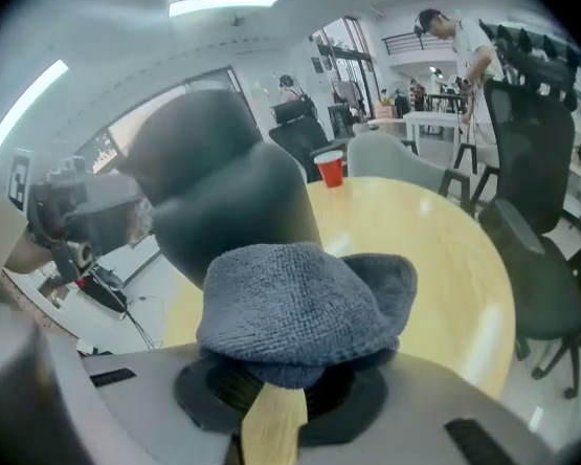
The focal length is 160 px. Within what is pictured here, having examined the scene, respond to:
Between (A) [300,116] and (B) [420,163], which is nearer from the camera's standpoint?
(B) [420,163]

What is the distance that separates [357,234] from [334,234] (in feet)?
0.138

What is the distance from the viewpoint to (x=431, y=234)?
0.667 feet

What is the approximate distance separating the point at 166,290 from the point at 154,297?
0.261 meters

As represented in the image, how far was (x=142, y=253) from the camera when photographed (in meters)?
2.315

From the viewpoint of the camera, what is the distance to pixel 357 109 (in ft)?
13.556

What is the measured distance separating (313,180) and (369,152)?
0.652m

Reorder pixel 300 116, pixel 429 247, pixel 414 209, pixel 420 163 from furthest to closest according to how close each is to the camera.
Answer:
pixel 300 116
pixel 420 163
pixel 414 209
pixel 429 247

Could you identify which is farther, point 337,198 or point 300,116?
point 300,116

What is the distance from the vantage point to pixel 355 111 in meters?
4.106

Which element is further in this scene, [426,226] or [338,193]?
[338,193]

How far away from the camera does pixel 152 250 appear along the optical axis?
7.917 ft

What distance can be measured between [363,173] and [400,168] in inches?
7.96

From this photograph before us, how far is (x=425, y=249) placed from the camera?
192 mm

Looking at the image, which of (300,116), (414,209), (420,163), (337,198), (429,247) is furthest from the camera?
(300,116)

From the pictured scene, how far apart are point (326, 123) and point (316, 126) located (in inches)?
110.68

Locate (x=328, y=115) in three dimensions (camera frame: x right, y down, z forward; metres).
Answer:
(0.924, -2.882, 3.448)

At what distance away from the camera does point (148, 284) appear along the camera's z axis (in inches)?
73.99

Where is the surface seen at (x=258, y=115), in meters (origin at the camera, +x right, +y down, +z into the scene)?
(-0.661, -2.472, 2.953)

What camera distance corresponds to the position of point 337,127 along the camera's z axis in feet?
12.338

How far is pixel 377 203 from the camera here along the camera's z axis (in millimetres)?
304

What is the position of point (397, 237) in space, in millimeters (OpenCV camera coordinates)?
(171, 5, 229)

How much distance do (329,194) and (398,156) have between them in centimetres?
51.6
